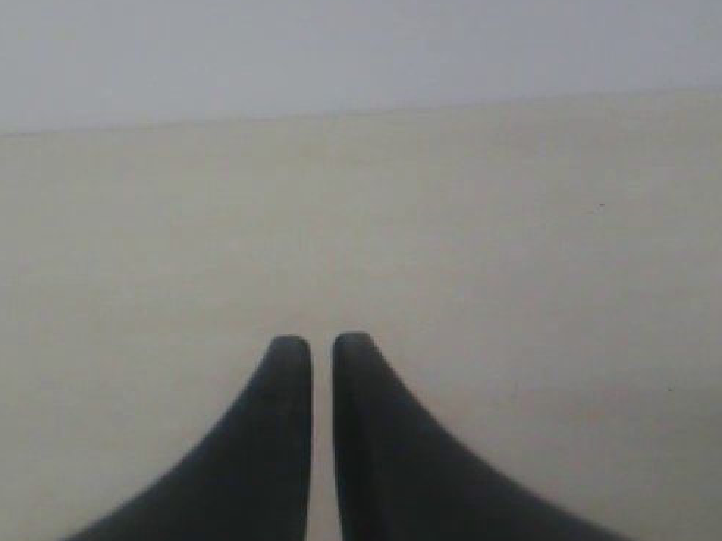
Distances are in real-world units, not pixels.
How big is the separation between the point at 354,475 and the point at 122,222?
494 millimetres

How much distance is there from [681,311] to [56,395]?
34.9cm

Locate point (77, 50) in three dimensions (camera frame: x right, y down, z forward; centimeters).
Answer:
(-25.3, -19.6, 62.3)

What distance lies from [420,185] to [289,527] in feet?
1.64

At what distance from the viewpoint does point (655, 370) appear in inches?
15.31

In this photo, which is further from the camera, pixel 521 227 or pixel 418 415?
pixel 521 227

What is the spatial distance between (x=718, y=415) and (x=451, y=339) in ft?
0.43

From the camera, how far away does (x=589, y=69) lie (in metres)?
0.65

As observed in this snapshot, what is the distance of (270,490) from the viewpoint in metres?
0.07

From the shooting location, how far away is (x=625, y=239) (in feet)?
1.60

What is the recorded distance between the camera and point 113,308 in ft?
1.46

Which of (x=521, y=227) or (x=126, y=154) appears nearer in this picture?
(x=521, y=227)

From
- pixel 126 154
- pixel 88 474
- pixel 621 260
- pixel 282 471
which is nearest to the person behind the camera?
pixel 282 471

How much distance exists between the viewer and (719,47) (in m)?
0.64

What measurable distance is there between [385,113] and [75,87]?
0.29 meters

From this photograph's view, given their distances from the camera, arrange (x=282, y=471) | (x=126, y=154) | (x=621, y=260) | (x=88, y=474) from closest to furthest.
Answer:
(x=282, y=471)
(x=88, y=474)
(x=621, y=260)
(x=126, y=154)

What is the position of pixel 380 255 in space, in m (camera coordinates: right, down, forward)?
(0.013, -0.010, 0.483)

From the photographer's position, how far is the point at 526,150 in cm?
59.9

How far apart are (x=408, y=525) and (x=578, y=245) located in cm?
44.4

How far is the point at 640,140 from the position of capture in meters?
0.60

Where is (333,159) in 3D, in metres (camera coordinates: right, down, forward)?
(-0.023, -0.094, 0.603)

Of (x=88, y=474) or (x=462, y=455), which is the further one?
(x=88, y=474)

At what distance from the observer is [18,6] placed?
595mm
